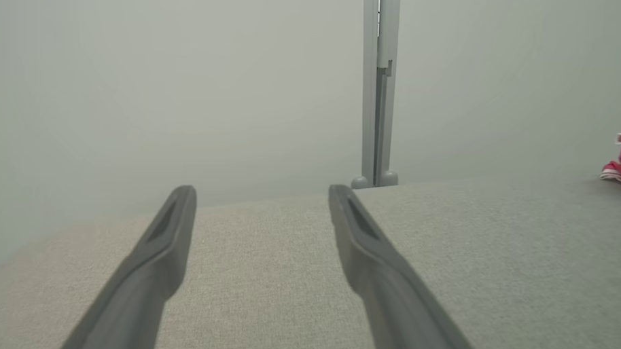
[request] The point at column 134, row 187 is it farther from camera than the point at column 124, row 246?
A: Yes
B: No
[reply] A
[request] What is the distance between the camera and the point at column 270, row 16?
A: 39.5 centimetres
B: 64.2 centimetres
[reply] B
[request] Which one is closer up, the point at column 588, row 318 or the point at column 447, row 95?
A: the point at column 588, row 318
B: the point at column 447, row 95
[reply] A
